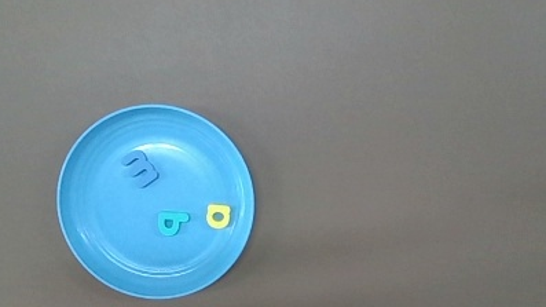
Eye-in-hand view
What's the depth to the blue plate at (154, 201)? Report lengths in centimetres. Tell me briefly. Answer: In camera coordinates, the blue plate at (154, 201) has a depth of 55.5 centimetres.
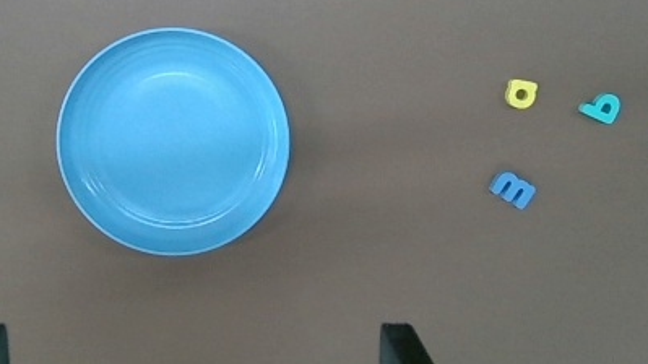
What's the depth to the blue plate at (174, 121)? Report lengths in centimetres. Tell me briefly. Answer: In camera coordinates, the blue plate at (174, 121) has a depth of 55.2 centimetres.
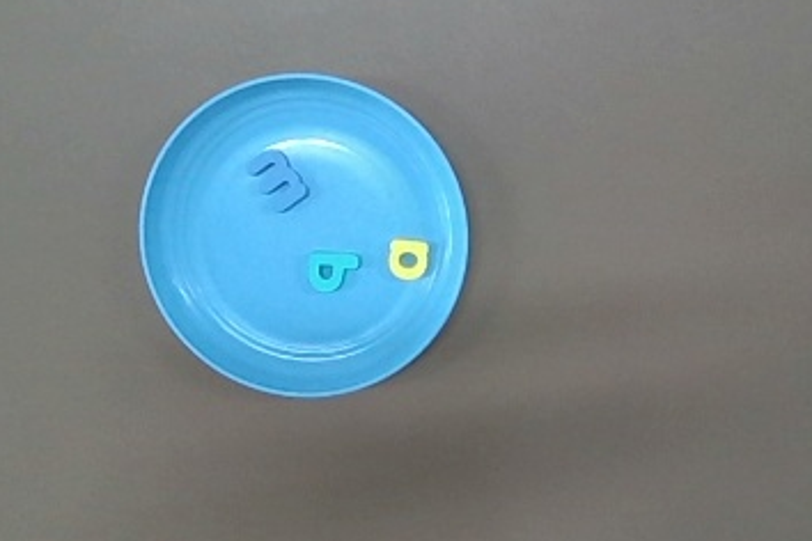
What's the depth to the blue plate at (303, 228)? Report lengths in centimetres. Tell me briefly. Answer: In camera coordinates, the blue plate at (303, 228) has a depth of 55.4 centimetres.
